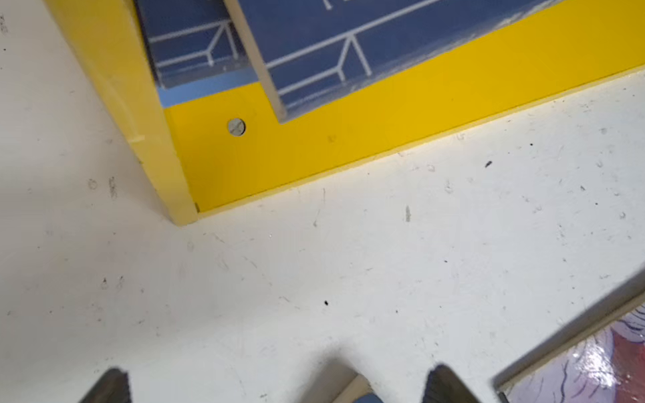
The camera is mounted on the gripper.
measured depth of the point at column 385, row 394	0.234 m
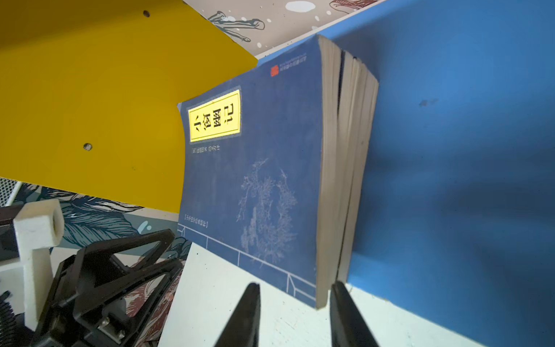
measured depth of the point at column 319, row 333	0.308 m
